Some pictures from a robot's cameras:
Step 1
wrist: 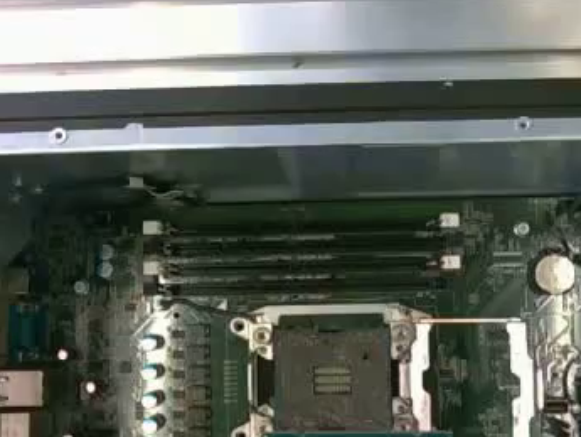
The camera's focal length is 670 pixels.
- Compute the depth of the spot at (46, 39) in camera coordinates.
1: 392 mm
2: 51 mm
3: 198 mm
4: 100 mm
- 1
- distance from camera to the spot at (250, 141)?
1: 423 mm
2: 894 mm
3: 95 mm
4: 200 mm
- 4
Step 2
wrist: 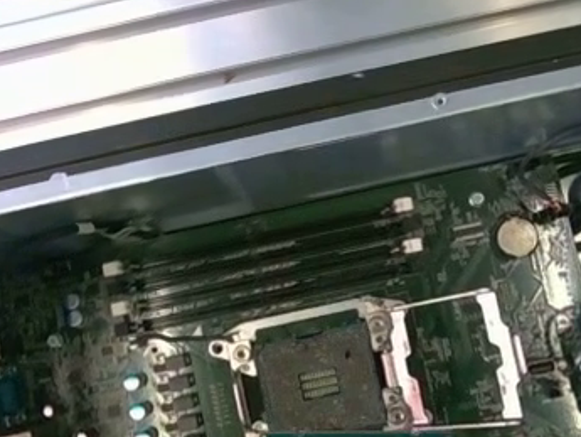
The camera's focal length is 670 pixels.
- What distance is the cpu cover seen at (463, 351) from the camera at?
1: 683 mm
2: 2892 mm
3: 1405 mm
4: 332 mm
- 4
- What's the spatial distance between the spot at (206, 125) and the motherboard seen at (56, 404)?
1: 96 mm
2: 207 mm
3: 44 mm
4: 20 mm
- 2
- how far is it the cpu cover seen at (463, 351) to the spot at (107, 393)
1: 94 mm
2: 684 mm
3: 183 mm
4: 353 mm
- 3
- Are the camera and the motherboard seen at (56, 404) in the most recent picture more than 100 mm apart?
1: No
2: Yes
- 2
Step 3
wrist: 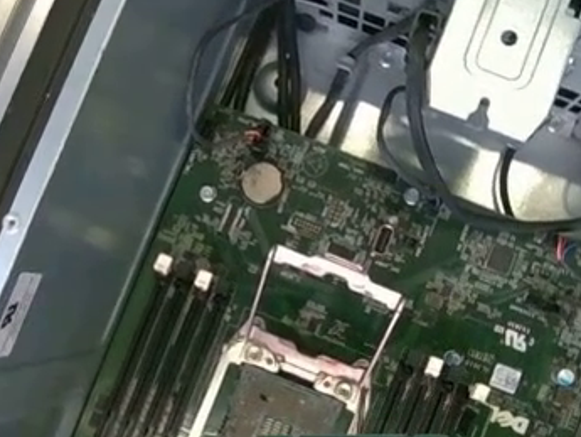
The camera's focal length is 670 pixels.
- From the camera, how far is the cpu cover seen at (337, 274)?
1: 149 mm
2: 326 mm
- 2
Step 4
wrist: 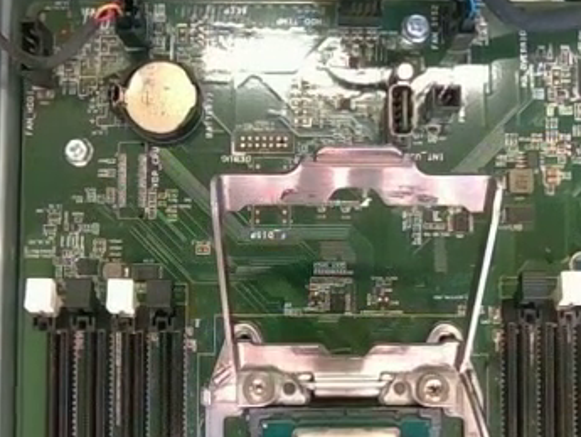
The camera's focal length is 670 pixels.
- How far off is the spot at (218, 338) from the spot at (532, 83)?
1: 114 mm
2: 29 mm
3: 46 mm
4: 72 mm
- 1
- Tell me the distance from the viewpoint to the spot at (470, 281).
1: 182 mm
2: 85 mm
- 1
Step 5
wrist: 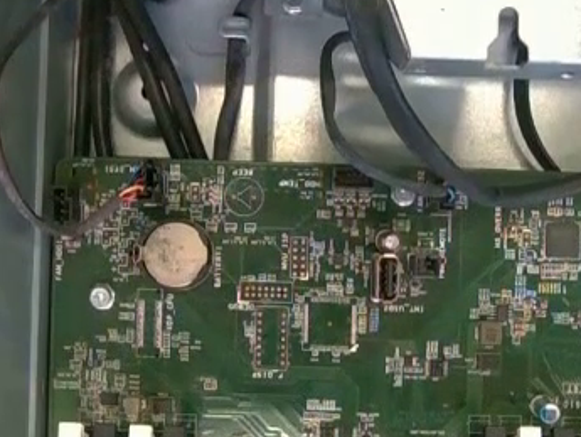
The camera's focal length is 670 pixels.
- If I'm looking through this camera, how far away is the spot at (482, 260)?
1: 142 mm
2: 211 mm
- 2
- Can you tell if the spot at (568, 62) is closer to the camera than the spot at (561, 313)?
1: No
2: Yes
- 2
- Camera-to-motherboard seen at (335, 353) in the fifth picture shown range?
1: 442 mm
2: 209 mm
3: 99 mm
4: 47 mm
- 2
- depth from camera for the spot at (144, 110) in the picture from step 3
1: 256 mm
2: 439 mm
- 1
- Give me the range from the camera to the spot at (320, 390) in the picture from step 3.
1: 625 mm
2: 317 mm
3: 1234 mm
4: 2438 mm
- 2
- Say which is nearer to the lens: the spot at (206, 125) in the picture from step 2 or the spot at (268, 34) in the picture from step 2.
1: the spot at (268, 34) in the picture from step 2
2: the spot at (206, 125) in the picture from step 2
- 2
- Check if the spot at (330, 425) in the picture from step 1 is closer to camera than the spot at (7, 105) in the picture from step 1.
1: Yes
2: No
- 2
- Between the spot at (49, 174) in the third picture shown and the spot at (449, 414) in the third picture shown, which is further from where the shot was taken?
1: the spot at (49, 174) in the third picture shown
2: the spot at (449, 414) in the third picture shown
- 2
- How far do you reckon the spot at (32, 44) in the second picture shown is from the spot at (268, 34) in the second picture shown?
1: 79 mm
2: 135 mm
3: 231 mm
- 2
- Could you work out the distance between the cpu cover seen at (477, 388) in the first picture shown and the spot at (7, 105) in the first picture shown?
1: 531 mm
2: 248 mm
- 2
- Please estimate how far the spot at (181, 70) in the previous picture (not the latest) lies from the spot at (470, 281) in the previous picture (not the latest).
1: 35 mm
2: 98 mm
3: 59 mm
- 2
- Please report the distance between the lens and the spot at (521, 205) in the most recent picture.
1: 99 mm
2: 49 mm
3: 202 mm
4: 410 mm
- 3
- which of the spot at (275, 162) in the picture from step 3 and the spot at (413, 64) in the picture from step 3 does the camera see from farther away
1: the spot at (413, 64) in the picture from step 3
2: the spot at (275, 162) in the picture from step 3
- 2
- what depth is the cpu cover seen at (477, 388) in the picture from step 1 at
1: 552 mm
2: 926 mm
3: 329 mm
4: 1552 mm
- 3
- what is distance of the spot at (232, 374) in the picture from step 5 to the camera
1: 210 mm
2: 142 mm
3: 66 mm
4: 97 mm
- 1
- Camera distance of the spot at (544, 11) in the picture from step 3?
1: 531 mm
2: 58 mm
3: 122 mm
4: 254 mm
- 4
